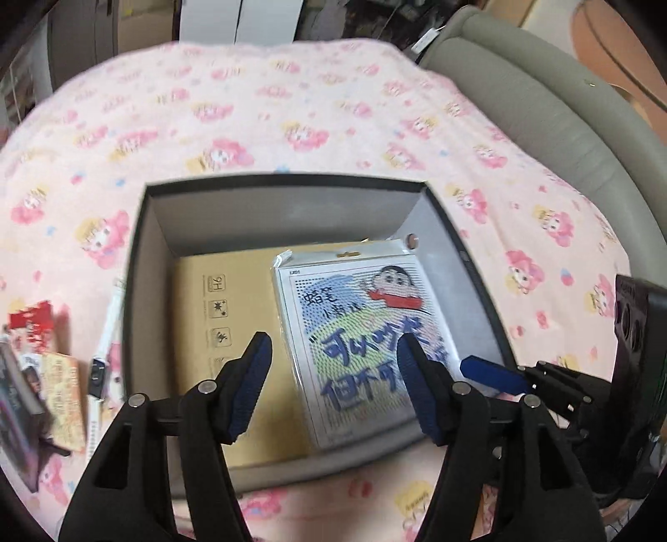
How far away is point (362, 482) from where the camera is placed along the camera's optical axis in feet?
0.590

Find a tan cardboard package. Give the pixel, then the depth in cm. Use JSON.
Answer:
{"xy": [195, 316], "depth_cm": 21.7}

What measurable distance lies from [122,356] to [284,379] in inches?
5.28

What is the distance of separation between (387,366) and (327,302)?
83mm

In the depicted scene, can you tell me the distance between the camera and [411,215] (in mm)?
307

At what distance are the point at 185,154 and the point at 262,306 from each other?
29.1cm

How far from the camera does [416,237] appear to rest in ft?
1.001

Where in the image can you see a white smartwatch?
(102, 350)

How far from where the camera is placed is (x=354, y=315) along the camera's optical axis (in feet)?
0.788

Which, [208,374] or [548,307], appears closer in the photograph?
[208,374]

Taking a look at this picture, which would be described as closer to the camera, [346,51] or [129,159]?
[129,159]

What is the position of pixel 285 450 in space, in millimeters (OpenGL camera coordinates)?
(-38, -148, -173)

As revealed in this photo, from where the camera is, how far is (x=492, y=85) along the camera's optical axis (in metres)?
0.630

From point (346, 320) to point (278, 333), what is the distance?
0.064 metres

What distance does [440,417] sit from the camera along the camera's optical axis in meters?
0.067

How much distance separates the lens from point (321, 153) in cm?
40.2

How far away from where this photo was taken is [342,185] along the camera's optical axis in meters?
0.248

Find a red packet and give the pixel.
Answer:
(31, 321)

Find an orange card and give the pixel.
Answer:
(62, 392)

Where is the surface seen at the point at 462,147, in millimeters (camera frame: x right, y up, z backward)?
(293, 280, -471)

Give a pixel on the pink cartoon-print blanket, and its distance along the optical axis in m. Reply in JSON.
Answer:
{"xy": [291, 104], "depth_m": 0.472}

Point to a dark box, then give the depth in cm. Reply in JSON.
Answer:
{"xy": [138, 267], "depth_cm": 15.3}

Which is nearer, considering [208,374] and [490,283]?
[208,374]
